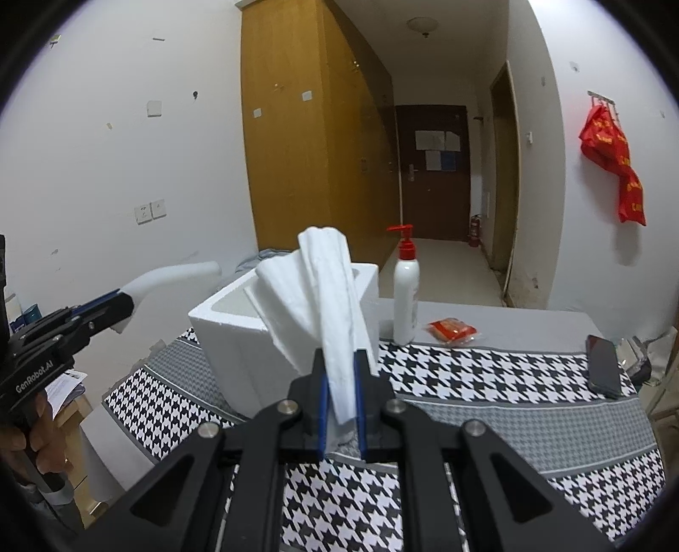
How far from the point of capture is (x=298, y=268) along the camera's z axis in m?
0.15

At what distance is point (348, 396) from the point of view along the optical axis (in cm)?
10.1

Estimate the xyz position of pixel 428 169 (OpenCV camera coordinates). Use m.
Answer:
(1.271, -1.727, 3.314)

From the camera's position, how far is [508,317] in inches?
18.22

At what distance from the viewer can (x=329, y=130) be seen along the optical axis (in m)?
1.31

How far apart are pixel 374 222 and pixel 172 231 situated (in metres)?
1.75

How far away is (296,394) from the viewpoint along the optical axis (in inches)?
3.41

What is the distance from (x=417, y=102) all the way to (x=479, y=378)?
12.855 ft

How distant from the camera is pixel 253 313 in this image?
13.45 inches

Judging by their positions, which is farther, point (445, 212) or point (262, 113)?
point (445, 212)

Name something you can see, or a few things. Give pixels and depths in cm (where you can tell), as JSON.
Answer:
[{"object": "white foam box", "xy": [238, 339], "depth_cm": 22.8}, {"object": "black phone", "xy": [602, 367]}, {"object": "red snack packet", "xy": [452, 329], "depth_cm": 42.2}]

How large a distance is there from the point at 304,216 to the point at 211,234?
566mm

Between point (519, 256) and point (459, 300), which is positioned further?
point (459, 300)

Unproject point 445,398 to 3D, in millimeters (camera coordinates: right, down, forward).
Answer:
(146, 150, 316)

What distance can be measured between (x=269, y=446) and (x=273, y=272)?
0.10m

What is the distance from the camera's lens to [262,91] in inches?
48.91

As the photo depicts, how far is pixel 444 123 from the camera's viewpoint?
9.570ft

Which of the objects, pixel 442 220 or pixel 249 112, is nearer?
pixel 249 112
